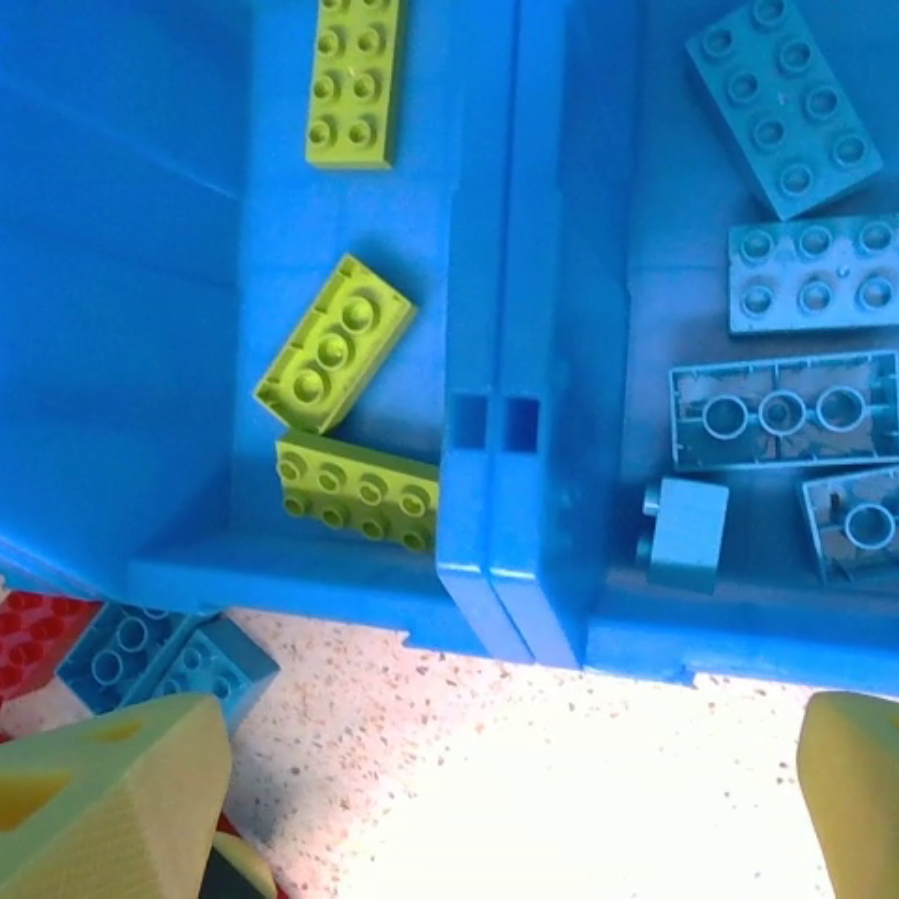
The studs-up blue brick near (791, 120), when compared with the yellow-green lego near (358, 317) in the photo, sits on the right.
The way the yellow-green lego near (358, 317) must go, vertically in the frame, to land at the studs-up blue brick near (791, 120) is up.
